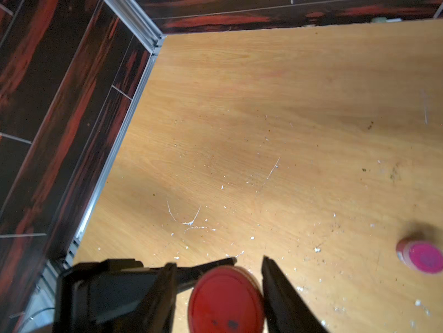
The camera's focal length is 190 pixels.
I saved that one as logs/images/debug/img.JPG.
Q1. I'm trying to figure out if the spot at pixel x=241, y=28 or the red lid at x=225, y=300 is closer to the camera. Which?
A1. That would be the red lid at x=225, y=300.

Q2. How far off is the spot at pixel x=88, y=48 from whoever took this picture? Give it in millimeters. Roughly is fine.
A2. 506 mm from the camera.

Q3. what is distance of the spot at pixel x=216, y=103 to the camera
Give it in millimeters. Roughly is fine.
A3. I'd say 430 mm.

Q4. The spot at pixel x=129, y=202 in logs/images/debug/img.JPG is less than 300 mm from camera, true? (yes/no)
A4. no

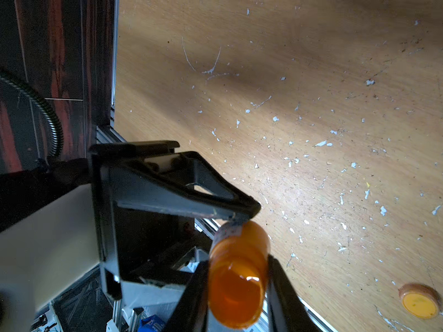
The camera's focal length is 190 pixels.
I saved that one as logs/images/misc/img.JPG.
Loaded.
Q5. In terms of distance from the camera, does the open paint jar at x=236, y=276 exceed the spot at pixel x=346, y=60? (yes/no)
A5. no

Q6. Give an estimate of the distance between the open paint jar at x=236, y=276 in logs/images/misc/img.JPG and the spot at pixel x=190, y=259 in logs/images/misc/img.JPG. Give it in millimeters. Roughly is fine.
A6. Around 72 mm.

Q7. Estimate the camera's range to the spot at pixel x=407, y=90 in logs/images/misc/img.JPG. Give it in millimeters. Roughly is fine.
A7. Looks like 181 mm.

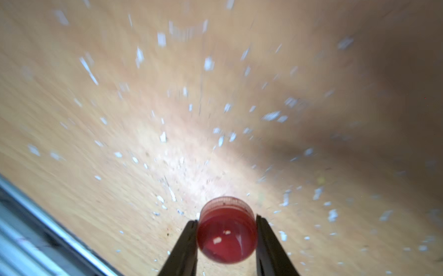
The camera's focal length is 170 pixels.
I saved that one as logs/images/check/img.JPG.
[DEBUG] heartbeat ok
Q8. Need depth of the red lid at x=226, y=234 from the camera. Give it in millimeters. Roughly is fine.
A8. 79 mm or so.

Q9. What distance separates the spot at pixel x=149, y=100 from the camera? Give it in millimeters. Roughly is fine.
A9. 165 mm or so.

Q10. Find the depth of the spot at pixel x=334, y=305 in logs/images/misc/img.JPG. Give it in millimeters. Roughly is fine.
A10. 276 mm from the camera.

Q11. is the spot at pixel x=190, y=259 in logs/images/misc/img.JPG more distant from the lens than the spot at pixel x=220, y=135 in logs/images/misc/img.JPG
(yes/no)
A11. no

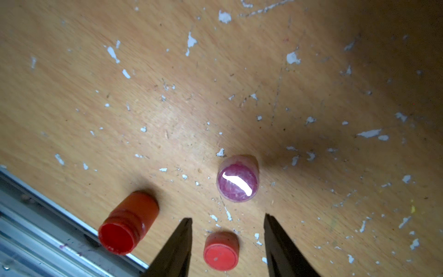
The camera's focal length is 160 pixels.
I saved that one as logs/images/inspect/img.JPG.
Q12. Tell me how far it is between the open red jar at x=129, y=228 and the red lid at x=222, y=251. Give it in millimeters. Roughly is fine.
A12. Approximately 81 mm.

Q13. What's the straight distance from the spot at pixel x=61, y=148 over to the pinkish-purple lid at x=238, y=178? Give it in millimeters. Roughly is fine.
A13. ~160 mm

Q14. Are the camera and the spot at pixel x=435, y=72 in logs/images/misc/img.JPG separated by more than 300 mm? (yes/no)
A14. no

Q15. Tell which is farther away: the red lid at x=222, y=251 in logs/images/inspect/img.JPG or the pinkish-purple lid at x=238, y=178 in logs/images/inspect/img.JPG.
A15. That's the red lid.

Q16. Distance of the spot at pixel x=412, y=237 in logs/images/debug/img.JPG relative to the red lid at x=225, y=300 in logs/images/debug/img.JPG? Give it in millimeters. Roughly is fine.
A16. 311 mm

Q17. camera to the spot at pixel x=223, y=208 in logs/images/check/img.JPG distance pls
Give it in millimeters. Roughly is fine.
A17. The spot at pixel x=223, y=208 in logs/images/check/img.JPG sits about 82 mm away.

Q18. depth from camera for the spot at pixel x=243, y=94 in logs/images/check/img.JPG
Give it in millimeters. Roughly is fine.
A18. That's 154 mm.

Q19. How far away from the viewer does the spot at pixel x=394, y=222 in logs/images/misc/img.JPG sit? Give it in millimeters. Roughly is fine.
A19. Roughly 211 mm from the viewpoint.

